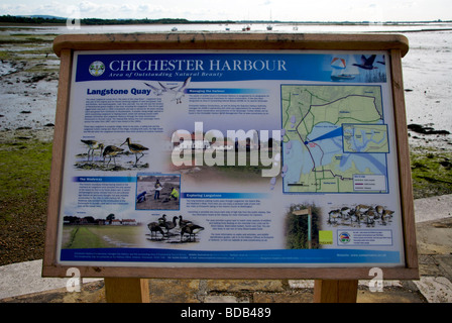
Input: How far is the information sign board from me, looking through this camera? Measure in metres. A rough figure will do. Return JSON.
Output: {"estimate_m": 1.3}
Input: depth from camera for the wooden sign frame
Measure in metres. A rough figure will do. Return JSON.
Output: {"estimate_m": 1.4}
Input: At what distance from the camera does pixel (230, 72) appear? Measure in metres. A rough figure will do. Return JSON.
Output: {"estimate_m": 1.4}
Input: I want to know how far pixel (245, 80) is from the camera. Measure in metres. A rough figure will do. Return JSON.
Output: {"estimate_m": 1.4}
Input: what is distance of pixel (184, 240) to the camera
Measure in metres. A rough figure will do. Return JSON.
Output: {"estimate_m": 1.3}
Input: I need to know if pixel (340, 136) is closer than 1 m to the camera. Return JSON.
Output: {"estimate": false}
